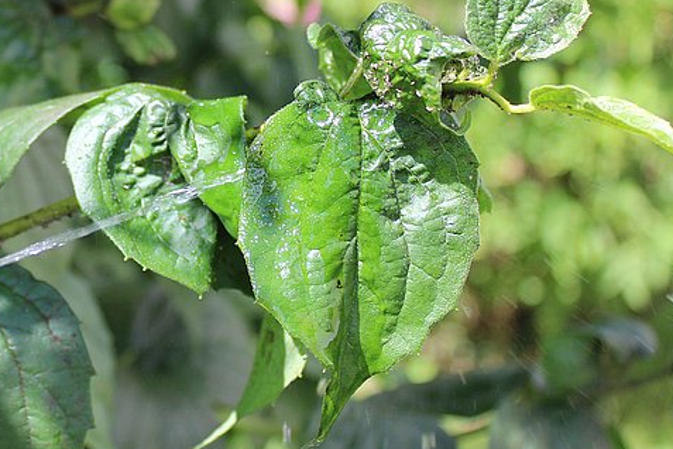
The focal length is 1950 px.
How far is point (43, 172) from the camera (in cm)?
57.0
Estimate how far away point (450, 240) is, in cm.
38.4
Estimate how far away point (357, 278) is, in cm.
38.5
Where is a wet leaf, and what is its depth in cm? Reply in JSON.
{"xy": [356, 229], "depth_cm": 38.7}
